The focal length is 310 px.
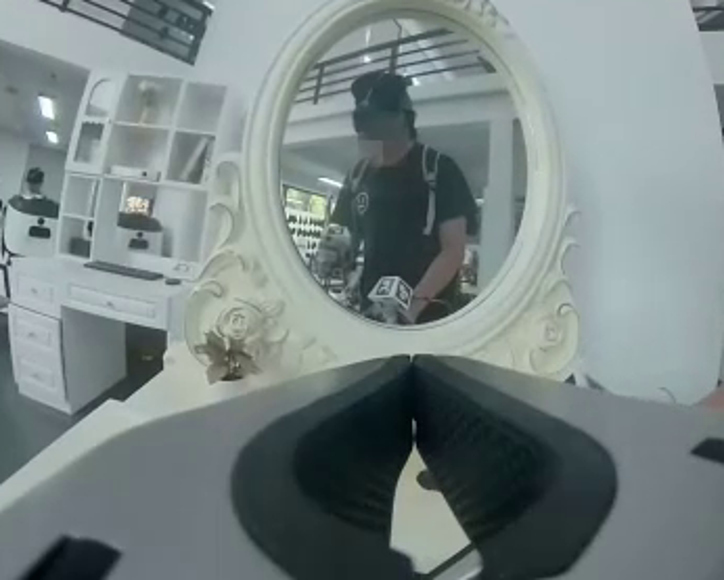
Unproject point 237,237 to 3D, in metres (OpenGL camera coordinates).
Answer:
(-0.182, 0.070, -0.446)

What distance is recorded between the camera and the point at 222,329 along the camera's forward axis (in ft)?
1.473

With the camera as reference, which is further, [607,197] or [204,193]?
[204,193]

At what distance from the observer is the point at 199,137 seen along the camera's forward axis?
1.589m

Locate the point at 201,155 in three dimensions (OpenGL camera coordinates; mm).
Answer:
(-933, 714, -1608)

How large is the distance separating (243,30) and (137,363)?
277.7cm

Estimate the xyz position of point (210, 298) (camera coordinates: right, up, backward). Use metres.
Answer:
(-0.222, -0.019, -0.456)

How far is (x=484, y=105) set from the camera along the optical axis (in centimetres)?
50.5

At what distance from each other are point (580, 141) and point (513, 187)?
1.313 feet

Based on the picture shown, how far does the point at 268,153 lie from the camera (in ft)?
1.384

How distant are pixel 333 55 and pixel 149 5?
417.9 centimetres

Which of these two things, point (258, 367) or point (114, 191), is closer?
point (258, 367)

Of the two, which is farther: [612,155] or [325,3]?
[612,155]

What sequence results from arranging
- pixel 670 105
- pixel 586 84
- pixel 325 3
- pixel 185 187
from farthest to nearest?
pixel 185 187, pixel 586 84, pixel 670 105, pixel 325 3

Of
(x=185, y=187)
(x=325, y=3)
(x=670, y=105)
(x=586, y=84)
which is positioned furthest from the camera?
(x=185, y=187)

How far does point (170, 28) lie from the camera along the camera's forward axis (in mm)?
2656

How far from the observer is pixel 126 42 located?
2287 mm

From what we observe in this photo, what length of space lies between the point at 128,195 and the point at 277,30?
1.544m

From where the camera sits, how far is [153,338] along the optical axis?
2003 millimetres

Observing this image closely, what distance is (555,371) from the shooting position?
1.716 feet

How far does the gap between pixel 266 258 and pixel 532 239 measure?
44.3 cm

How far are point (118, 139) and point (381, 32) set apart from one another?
75.01 inches

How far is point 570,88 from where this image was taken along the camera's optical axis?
671 mm
